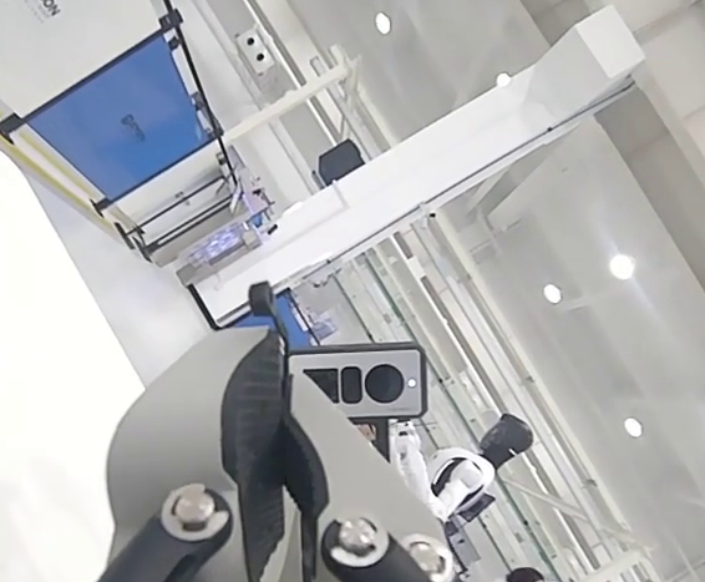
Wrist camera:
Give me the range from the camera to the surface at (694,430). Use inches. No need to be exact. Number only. 191
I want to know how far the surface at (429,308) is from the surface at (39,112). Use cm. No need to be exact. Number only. 383
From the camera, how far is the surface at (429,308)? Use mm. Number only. 5933
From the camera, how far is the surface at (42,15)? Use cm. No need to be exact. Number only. 271
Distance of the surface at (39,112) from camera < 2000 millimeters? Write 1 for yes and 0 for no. 0
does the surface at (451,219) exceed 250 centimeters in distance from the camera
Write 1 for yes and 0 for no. 1
